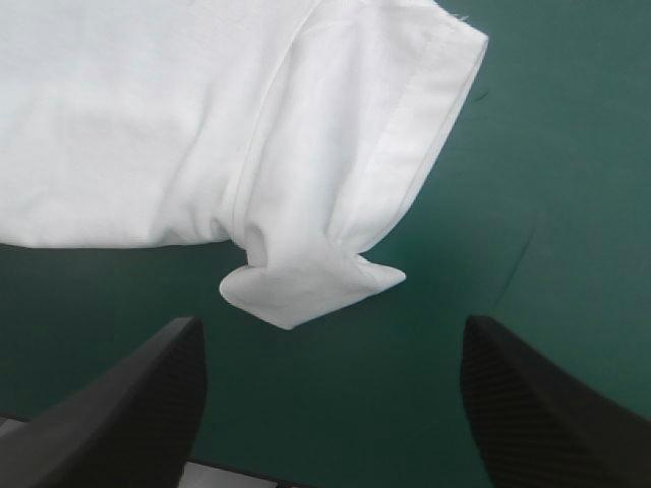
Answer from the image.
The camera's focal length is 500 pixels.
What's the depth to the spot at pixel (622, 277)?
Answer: 23.4 centimeters
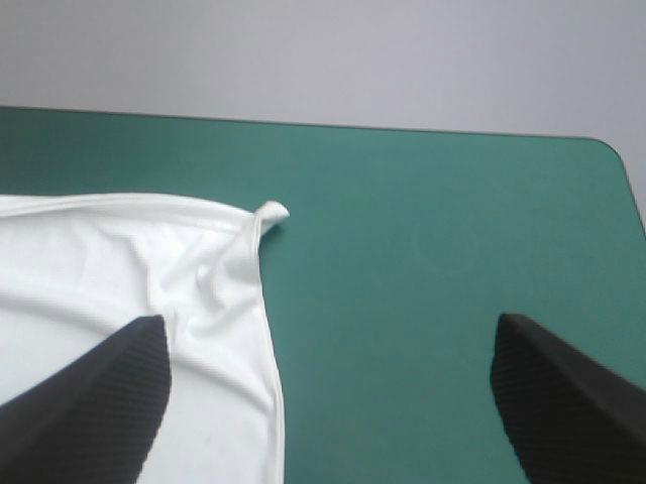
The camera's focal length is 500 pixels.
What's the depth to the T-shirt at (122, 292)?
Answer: 39.2 centimeters
